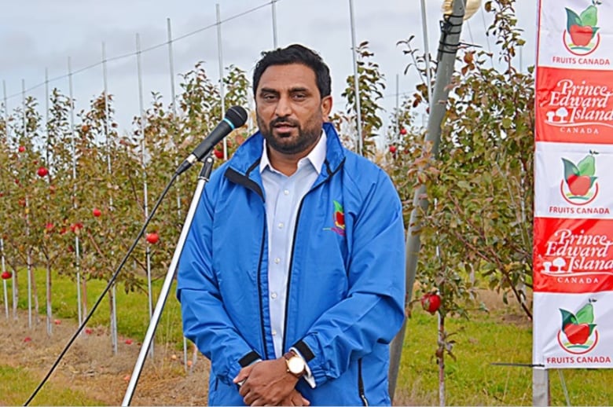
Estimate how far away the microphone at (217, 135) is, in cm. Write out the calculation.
Opposite edges: (177, 175), (244, 108)
True size across the line of sight: about 28.6 cm
Apparent size = sqrt((244 - 177)^2 + (175 - 108)^2) = 95 px
Focal length: about 830 px
Depth = focal length * true size / apparent size = 830 * 28.6 / 95 = 249.9 cm
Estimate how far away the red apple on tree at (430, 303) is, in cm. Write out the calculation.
Opposite edges: (432, 292), (432, 314)
True size across the line of sight: about 11.8 cm
Apparent size = 314 - 292 = 22 px
Depth = focal length * true size / apparent size = 830 * 11.8 / 22 = 445.2 cm
